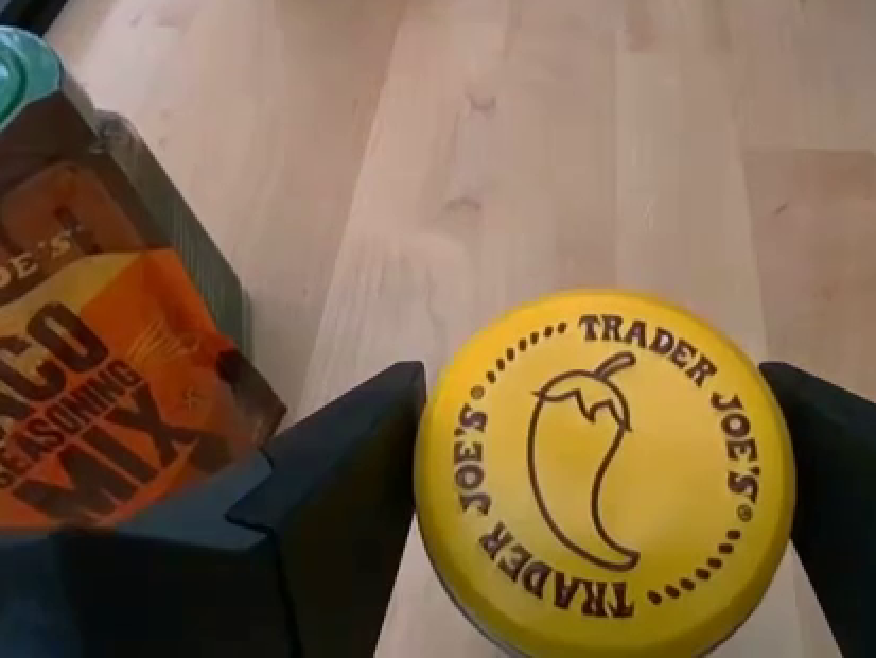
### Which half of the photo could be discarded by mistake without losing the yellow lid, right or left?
left

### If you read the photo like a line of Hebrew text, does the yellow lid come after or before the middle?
before

